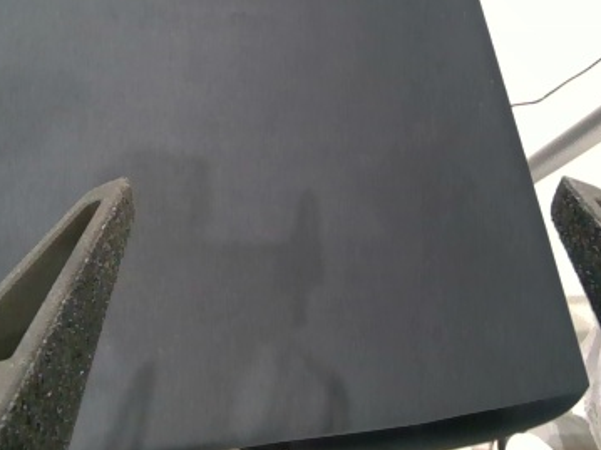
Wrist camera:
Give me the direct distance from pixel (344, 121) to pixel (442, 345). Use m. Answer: Just about 0.157m.
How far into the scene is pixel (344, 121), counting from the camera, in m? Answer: Estimated at 0.365m.
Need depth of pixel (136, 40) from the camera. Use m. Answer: I'd say 0.346m.
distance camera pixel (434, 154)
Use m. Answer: It's 0.375m away.
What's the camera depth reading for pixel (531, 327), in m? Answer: Somewhere near 0.349m.
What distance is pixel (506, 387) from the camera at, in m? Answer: I'd estimate 0.330m.
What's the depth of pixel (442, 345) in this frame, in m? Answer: Maybe 0.330m.
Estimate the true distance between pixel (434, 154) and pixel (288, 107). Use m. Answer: Looks like 0.105m.
